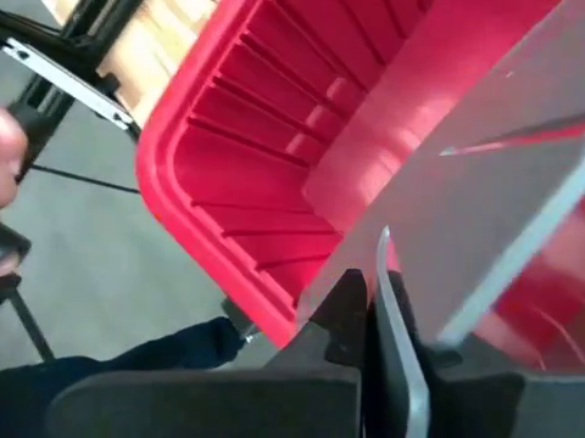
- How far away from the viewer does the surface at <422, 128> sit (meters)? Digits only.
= 0.357
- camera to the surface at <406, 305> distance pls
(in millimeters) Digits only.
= 79
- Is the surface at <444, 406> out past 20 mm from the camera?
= Yes.
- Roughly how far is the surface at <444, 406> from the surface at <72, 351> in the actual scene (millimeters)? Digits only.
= 2028
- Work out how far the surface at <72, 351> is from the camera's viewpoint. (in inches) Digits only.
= 69.5
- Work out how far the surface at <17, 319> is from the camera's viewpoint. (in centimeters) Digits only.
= 191.6
